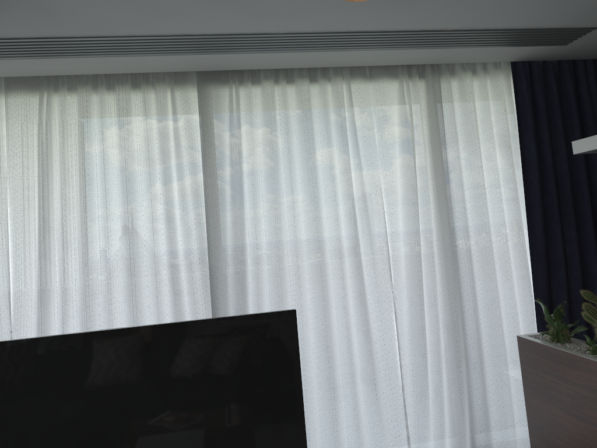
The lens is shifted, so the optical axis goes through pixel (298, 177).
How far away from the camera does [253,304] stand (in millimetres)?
3065

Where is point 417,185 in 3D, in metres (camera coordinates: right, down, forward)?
(0.77, 0.05, 3.33)

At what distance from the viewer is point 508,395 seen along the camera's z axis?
3.19 m

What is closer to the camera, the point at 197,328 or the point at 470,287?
the point at 197,328

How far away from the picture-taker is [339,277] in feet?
10.3

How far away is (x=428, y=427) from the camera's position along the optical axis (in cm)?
310

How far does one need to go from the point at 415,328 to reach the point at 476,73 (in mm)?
1734

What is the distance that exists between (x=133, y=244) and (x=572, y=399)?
231 centimetres

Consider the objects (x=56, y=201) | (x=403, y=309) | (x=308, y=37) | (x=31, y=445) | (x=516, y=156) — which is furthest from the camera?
(x=516, y=156)

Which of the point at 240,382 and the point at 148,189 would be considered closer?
the point at 240,382

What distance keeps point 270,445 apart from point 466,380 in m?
1.93

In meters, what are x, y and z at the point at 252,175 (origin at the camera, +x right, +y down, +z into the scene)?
(-0.28, -0.02, 3.12)

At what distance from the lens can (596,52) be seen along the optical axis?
336cm

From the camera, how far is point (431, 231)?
10.7 feet

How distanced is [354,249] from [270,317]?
1.47 meters

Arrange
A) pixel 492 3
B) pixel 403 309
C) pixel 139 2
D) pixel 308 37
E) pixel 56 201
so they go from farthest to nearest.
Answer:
pixel 403 309 > pixel 56 201 > pixel 308 37 > pixel 492 3 > pixel 139 2

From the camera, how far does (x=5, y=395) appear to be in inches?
62.8

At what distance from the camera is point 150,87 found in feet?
10.3

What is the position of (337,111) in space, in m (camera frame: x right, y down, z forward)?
(0.25, -0.42, 3.24)

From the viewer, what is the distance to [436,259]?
330 cm

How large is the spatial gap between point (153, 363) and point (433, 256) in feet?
6.74

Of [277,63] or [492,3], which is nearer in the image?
[492,3]

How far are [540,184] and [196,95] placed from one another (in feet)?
7.43
